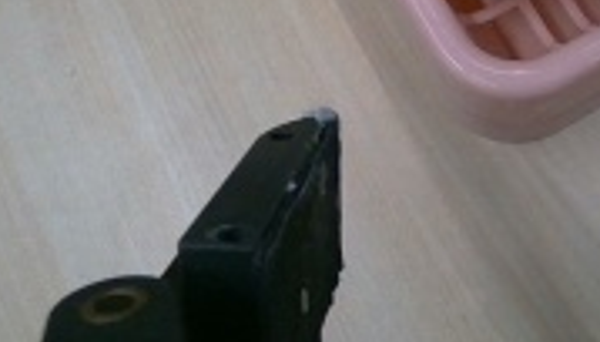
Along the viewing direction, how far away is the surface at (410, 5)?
148 mm
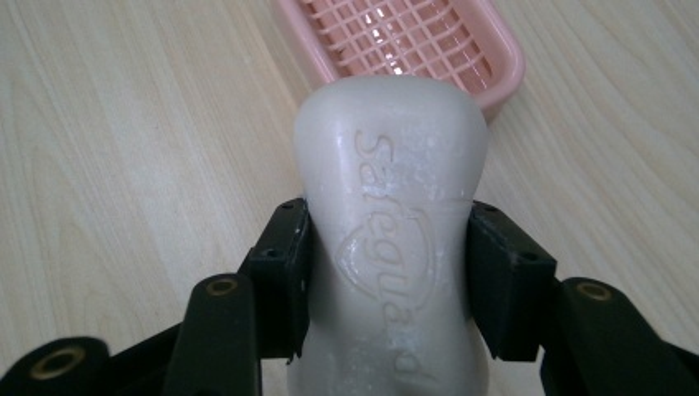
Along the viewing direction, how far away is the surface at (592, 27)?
196 mm
